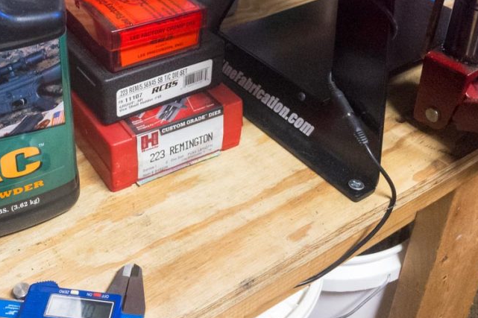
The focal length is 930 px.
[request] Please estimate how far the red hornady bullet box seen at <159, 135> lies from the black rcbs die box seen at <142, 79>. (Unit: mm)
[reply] 48 mm.
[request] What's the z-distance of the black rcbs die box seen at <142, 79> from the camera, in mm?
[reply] 757 mm.
